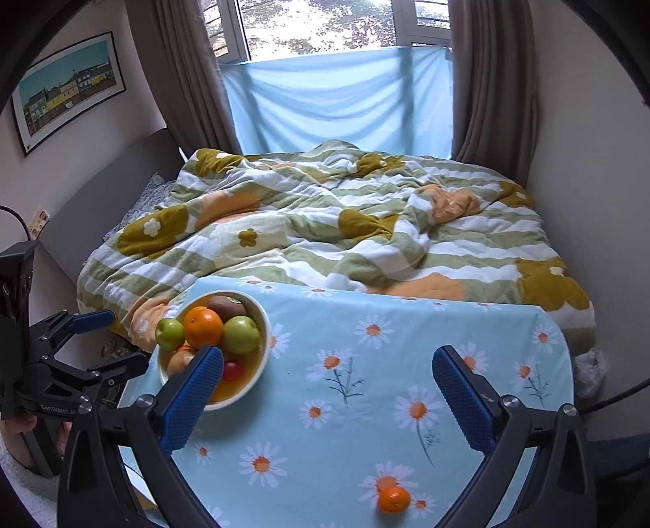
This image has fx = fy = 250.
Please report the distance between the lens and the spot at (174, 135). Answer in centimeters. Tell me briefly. Looks like 120.4 cm.
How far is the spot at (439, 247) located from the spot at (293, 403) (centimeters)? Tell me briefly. It's about 61.6 cm.
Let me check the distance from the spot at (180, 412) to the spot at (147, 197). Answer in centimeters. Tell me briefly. approx 144.1 cm
